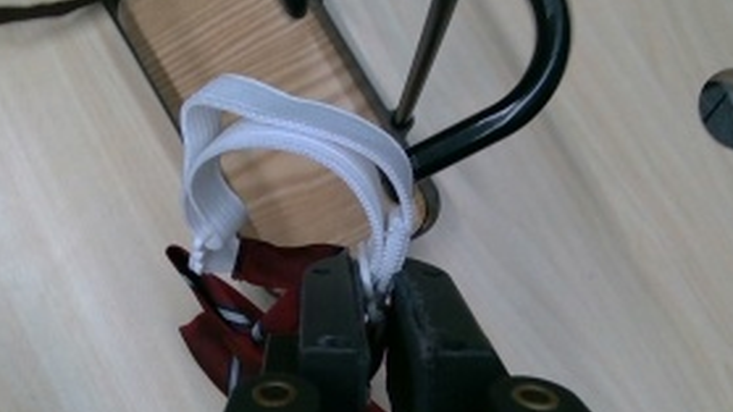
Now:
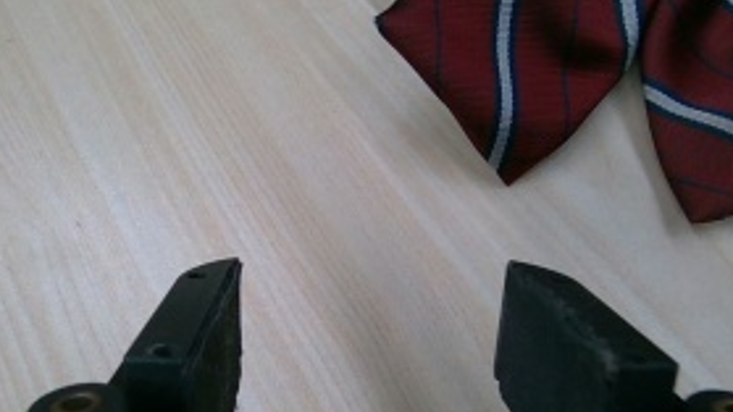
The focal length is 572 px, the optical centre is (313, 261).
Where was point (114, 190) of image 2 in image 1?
[56, 377]
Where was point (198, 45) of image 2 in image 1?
[115, 282]
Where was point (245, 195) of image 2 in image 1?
[142, 390]
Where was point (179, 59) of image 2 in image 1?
[102, 290]
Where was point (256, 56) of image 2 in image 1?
[153, 296]
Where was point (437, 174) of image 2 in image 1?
hidden
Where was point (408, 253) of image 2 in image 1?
out of view
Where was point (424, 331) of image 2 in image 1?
out of view
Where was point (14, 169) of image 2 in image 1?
out of view
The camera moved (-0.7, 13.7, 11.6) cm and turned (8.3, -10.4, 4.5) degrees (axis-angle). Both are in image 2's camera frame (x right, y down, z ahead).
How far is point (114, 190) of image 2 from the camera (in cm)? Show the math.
Same point in image 1: (56, 377)
Lens distortion: small
Corrected for the turn = (56, 377) rotated by (-8.3, 10.4, -4.5) degrees = (177, 472)
Shift in y = 472 − 190 = 282 px
Pixels from centre = 472 − 261 = 211 px
Depth = (focal length × move down − pixels from centre × move ahead) / shift = (572 × 13.7 − 211 × 11.6) / 282 = (7836.4 − 2447.6) / 282 = 5388.8 / 282 = 19.1 cm
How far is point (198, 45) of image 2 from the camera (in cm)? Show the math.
Same point in image 1: (115, 282)
Lens distortion: small
Corrected for the turn = (115, 282) rotated by (-8.3, 10.4, -4.5) degrees = (229, 375)
Shift in y = 375 − 45 = 330 px
Pixels from centre = 375 − 261 = 114 px
Depth = (focal length × move down − pixels from centre × move ahead) / shift = (572 × 13.7 − 114 × 11.6) / 330 = (7836.4 − 1322.4) / 330 = 6514 / 330 = 19.7 cm
